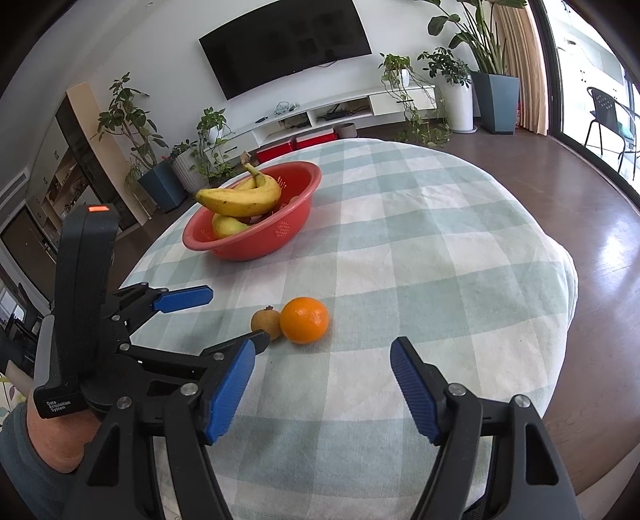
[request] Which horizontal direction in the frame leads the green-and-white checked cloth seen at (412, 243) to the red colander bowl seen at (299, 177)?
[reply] left
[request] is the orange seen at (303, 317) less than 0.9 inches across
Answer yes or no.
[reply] no
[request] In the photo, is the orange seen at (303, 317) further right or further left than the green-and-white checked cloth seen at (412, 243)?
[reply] left
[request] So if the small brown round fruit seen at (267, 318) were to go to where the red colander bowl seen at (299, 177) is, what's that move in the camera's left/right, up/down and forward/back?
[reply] right by 0.5 inches; up by 6.8 inches; forward by 5.2 inches
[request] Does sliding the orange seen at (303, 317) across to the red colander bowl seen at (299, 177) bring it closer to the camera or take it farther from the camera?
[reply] farther
